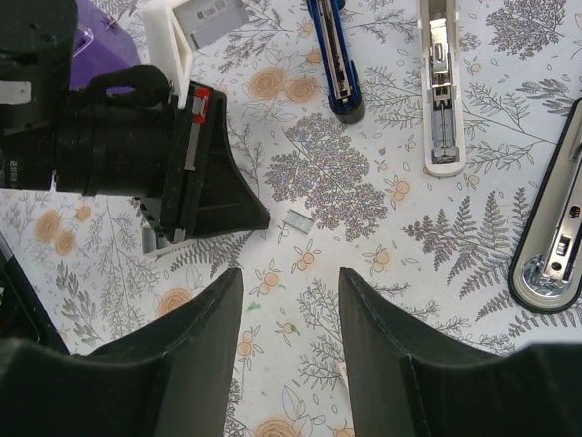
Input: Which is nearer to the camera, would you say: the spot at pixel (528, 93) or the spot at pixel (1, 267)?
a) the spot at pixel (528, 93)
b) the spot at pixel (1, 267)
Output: a
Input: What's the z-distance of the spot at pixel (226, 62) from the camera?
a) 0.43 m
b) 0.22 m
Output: a
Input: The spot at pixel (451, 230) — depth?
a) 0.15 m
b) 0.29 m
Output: b
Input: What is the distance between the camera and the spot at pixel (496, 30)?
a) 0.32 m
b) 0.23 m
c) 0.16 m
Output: a
